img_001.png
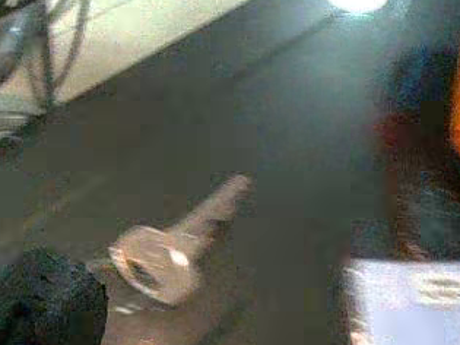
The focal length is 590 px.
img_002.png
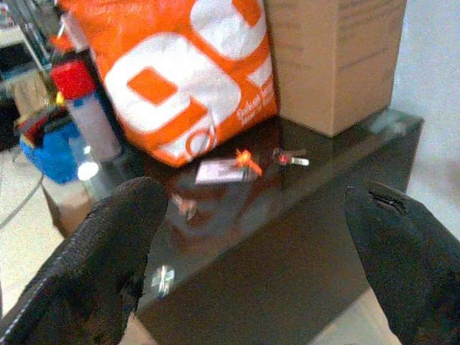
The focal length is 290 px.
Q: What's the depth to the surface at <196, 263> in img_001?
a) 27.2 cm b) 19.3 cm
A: b
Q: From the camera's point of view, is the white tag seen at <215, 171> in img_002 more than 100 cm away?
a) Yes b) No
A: b
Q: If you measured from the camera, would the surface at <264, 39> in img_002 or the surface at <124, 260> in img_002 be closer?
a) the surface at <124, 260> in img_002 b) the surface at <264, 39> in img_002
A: a
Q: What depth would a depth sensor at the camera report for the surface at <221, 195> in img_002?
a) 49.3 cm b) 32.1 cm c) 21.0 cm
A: a
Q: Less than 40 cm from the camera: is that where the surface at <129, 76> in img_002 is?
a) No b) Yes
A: a
